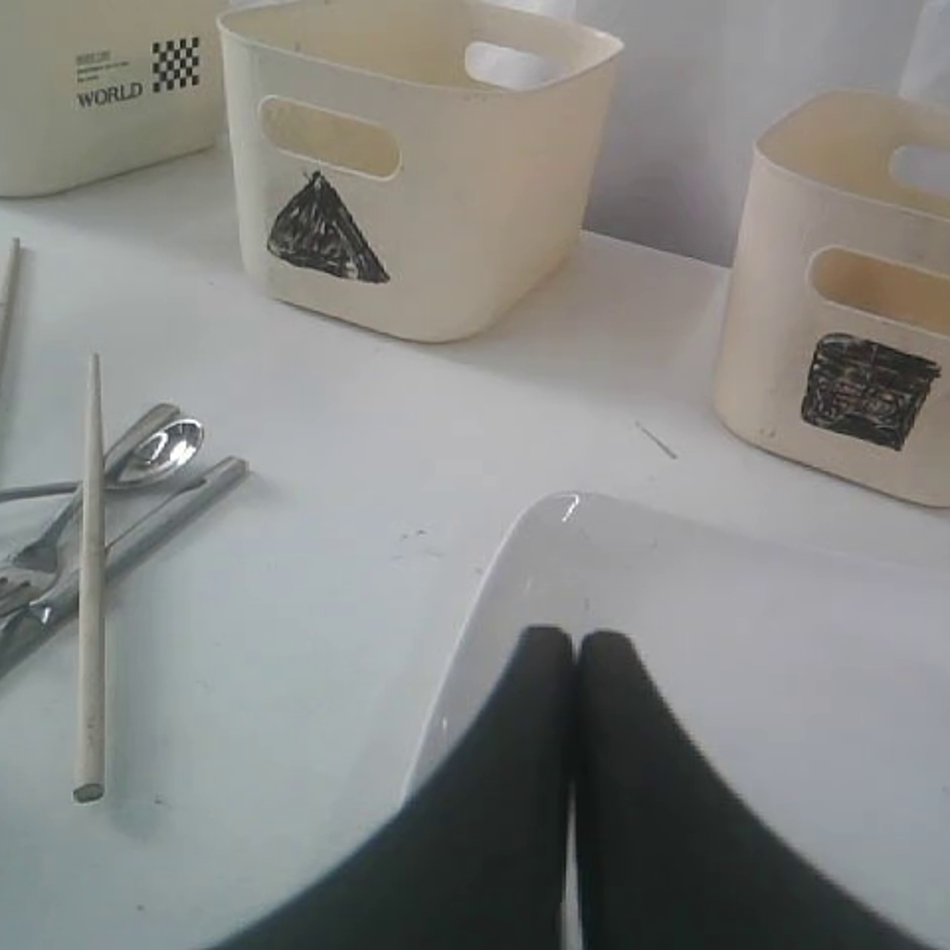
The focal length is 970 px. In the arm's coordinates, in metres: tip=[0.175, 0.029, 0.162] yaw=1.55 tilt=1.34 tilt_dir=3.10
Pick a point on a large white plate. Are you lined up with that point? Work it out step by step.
Large white plate: at (838, 731)
Where the gripper would land if it went straight down: below the picture
Gap right in the picture ≈ 0.118 m
Gap up in the picture ≈ 0.153 m
Picture right, in the arm's axes = (cos(yaw), sin(yaw)) = (cos(1.55), sin(1.55)) = (0.021, 1.000)
Picture up, in the arm's axes = (-sin(yaw), cos(yaw)) = (-1.000, 0.021)
Move = gap right × picture right + gap up × picture up = 0.118 × (0.021, 1.000) + 0.153 × (-1.000, 0.021) = (-0.151, 0.121) m
Goal = tip + move = (0.175, 0.029) + (-0.151, 0.121) = (0.024, 0.150) m
Length of the move = √((-0.151)² + 0.121²) = 0.193 m
Lined up (within 0.02 m)? 0.193 ≥ 0.02, so no
